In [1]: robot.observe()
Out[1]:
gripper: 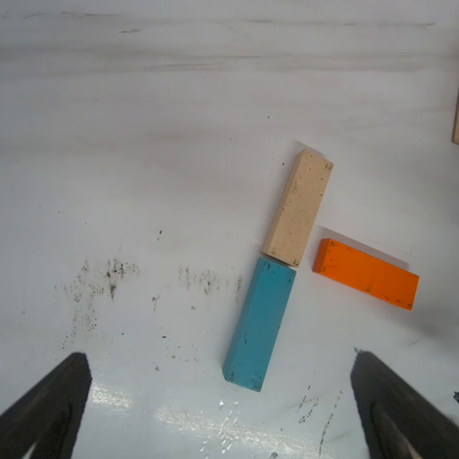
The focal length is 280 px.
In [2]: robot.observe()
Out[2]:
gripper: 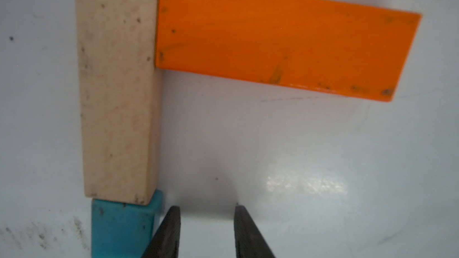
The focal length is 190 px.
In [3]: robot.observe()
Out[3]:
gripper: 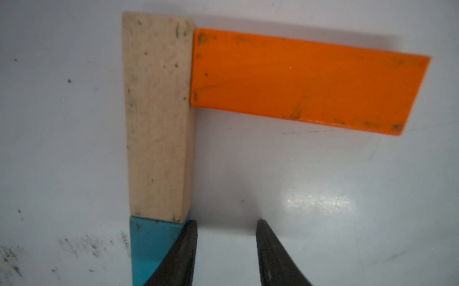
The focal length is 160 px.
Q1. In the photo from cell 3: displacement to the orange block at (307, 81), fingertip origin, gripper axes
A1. 1 inch to the right, 3 inches up and 0 inches forward to reach the orange block at (307, 81).

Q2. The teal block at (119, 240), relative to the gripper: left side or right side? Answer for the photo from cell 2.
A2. Left, judging by the image.

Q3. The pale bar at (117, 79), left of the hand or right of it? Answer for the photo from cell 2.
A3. Left, no doubt.

